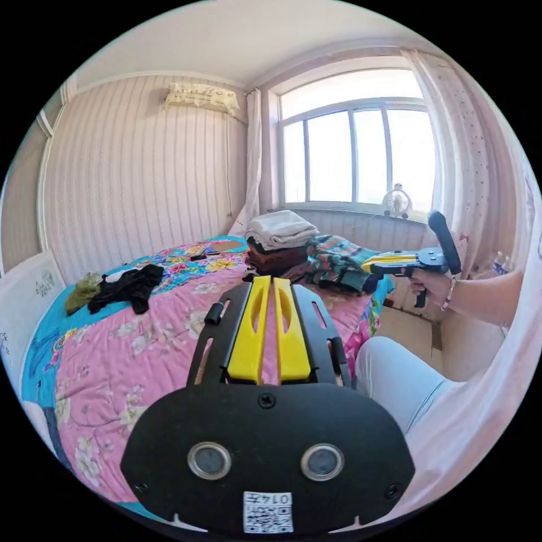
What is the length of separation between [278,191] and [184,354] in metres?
2.025

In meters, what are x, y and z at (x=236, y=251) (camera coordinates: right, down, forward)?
(-0.288, -0.204, 1.247)

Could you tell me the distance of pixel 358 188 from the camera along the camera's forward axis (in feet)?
4.202

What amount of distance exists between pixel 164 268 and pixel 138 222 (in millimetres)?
763

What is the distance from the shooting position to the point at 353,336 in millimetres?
431

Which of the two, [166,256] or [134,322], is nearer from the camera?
[134,322]

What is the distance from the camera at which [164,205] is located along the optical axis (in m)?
1.325

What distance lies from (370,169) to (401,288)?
1146 millimetres

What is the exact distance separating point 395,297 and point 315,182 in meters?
1.468

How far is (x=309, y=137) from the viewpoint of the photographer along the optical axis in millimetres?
1382

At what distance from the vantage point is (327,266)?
617 millimetres

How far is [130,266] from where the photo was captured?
1.081 m

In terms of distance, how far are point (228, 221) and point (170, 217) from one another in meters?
0.735

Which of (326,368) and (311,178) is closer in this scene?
(326,368)

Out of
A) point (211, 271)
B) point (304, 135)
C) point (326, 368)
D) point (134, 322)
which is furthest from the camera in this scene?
point (304, 135)

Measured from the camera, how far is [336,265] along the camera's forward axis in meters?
0.600

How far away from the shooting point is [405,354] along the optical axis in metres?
0.282

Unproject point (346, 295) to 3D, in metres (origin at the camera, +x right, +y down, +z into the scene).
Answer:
(0.298, 0.074, 0.597)

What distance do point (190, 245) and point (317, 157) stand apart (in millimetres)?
1685

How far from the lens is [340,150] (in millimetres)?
1230

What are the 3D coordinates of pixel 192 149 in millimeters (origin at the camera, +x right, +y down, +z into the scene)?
(-886, -1406, 1291)

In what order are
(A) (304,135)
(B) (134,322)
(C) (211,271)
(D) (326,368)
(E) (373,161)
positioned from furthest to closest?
(A) (304,135)
(E) (373,161)
(C) (211,271)
(B) (134,322)
(D) (326,368)

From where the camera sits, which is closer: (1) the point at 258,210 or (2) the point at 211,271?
(2) the point at 211,271
